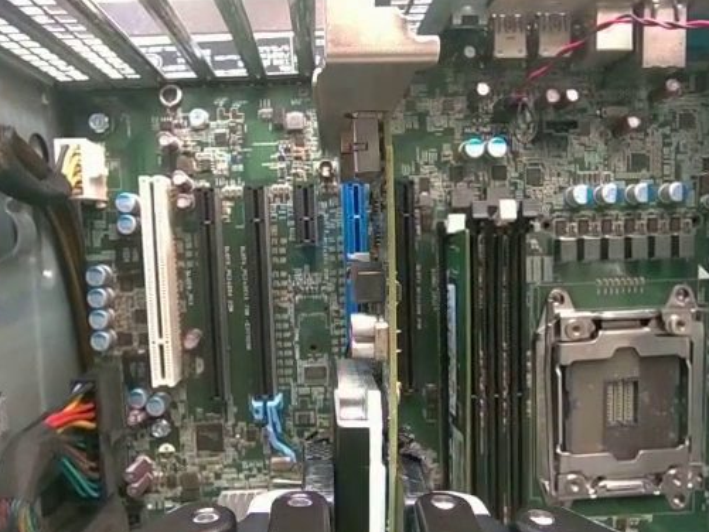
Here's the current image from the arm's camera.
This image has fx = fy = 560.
Query: What distance separates the spot at pixel [361, 428] from the camera (inches)? A rough figure will do. Write numbers in words.
Result: five inches
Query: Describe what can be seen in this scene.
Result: The view looks into a computer case with a green motherboard full of slots, capacitors and connectors. An expansion card with a metal bracket stands edge-on near the middle, above the expansion slots. Memory slots and a metal-framed processor socket are on the right, and bundles of cables run along the left.
Query: What's the straight distance from the spot at pixel [361, 428] over to the empty processor socket at pixel [620, 392] (inches)? A rough figure will do. Write numbers in words.
Result: seven inches
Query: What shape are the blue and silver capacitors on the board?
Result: They are short, round cylinders.
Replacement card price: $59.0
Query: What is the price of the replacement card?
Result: $59.0
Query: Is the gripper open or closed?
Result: Closed on the card
